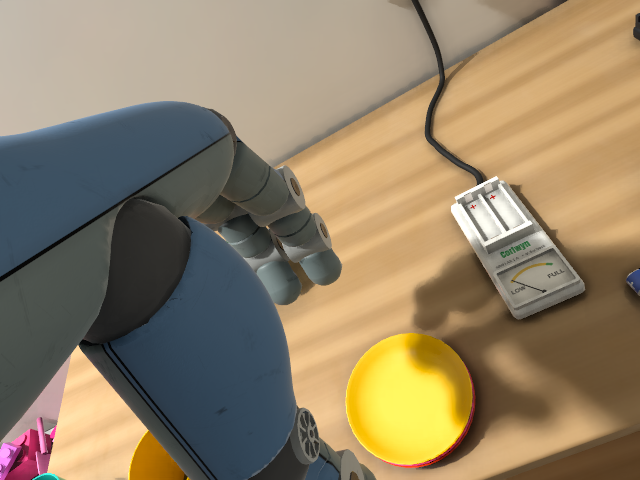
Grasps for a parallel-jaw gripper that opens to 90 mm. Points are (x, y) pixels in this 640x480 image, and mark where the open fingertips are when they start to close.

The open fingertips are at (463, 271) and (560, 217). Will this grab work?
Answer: Yes

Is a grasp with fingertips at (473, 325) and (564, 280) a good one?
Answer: No

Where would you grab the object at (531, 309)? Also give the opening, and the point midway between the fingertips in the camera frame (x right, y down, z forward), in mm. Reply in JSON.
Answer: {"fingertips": [[466, 265], [555, 223]], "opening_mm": 74, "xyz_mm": [150, 4, 369]}

